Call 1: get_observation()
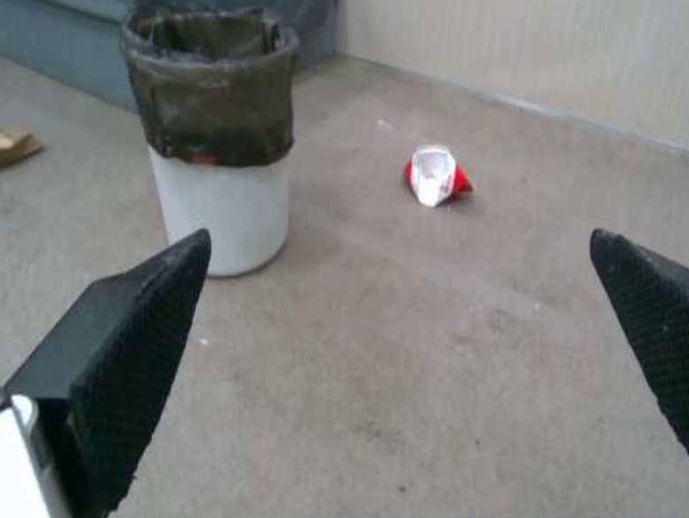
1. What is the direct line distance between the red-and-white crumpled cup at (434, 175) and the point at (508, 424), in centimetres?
around 45.0 cm
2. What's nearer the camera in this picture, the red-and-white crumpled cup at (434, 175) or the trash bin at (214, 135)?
the trash bin
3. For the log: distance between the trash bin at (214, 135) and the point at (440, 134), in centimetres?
around 73.1 cm
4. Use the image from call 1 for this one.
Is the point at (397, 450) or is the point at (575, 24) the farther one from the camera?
the point at (575, 24)
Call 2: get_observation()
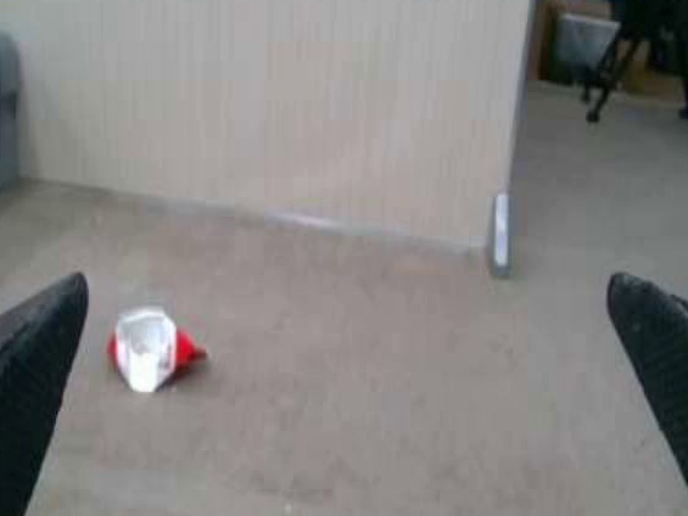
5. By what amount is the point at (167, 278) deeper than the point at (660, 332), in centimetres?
around 100.1 cm
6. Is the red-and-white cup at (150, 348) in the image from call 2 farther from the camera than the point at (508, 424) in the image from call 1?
yep
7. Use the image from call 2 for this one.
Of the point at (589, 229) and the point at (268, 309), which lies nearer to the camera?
the point at (268, 309)
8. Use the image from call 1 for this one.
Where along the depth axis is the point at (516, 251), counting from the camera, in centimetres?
around 74.7 cm
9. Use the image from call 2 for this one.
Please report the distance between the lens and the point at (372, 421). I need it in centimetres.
around 82.3 cm
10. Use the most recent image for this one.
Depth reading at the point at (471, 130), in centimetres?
around 138.4 cm
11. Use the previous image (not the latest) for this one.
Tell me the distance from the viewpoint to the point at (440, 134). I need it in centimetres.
around 112.1 cm
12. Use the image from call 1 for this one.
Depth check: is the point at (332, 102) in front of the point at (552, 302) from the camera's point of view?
nope
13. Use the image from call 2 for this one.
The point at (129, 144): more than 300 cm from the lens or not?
nope
